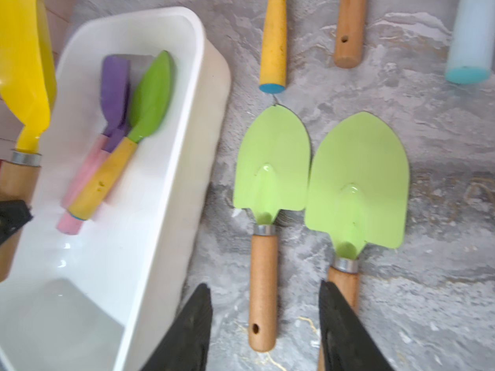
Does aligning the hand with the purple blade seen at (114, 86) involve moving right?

nope

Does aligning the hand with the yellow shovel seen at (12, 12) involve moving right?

nope

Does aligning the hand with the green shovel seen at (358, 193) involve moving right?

yep

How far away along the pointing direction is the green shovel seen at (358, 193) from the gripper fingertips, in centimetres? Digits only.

10.3

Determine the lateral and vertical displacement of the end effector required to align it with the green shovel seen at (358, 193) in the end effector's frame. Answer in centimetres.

right: 6.7, then down: 3.0

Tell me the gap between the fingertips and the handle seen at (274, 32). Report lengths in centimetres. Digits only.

21.5

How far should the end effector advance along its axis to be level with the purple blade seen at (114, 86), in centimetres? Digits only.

27.5

